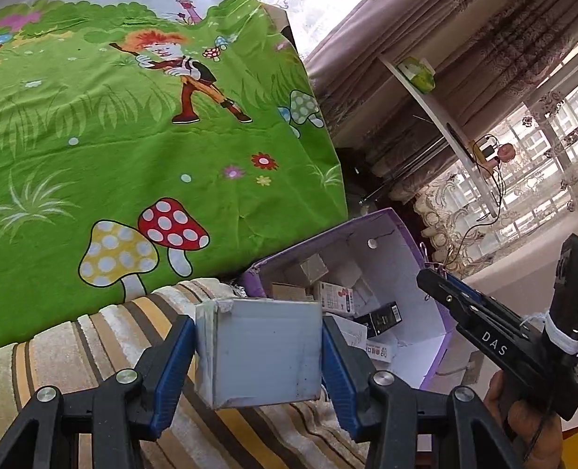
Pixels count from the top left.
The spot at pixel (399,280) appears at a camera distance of 0.474 meters.
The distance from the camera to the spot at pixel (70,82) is 0.230 meters.
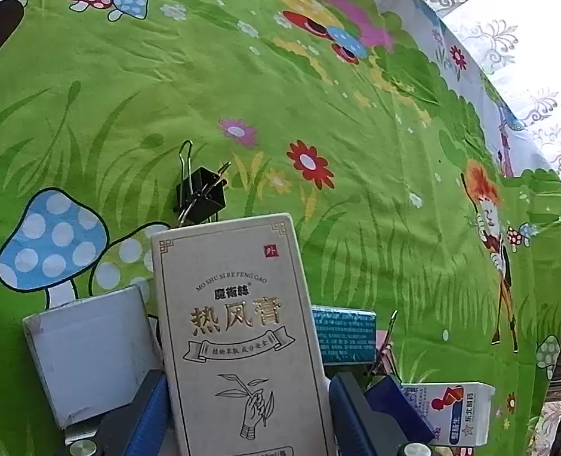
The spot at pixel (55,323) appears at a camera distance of 0.101 meters.
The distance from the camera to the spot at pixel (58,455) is 0.060 meters.
